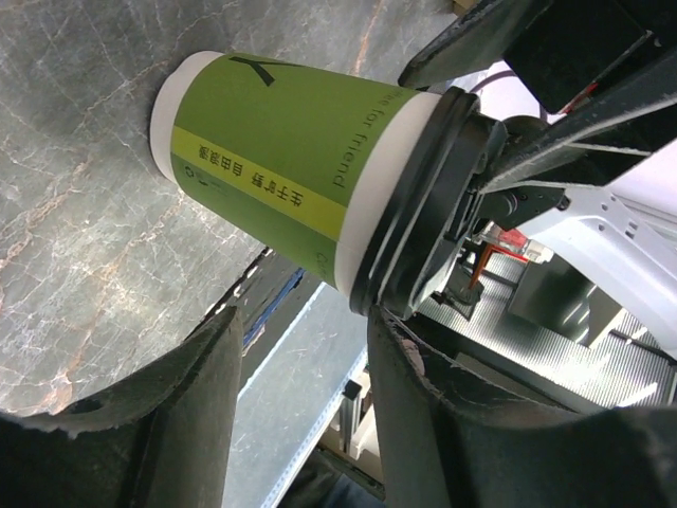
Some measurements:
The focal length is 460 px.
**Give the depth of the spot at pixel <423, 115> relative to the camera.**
13.7 centimetres

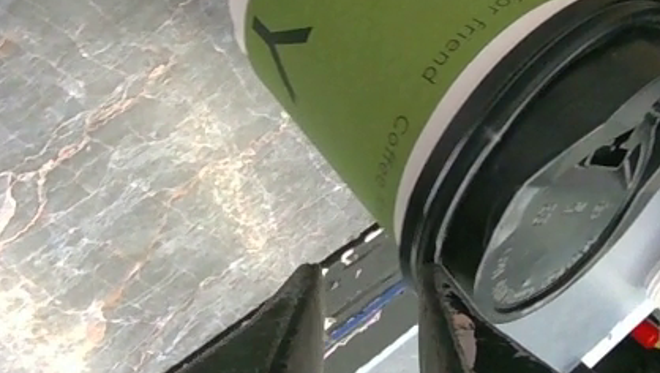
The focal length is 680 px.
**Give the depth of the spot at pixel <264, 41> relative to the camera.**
19.0 centimetres

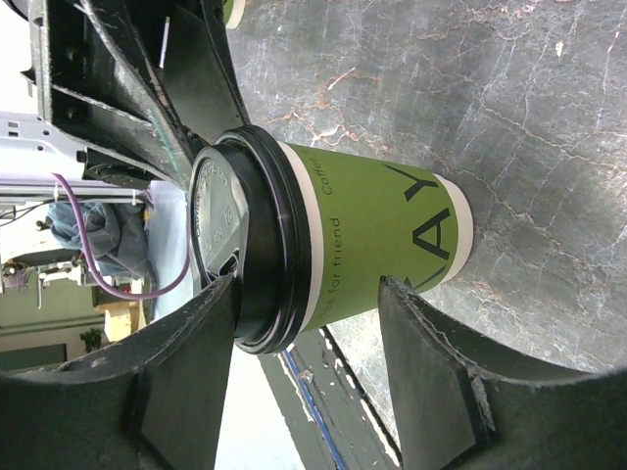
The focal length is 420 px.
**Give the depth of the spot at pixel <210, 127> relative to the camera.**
23.9 centimetres

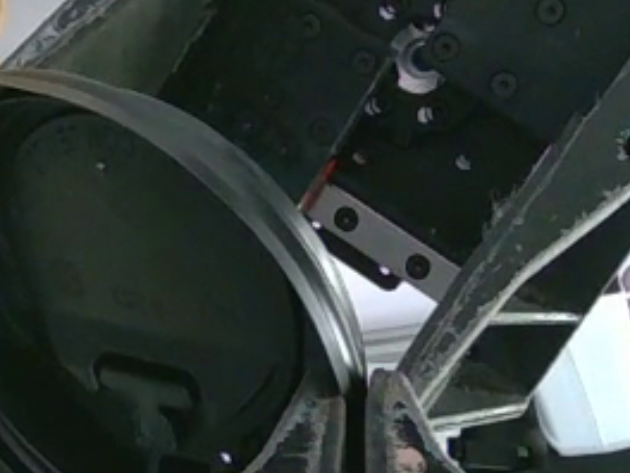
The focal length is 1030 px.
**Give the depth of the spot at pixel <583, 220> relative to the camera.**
18.0 centimetres

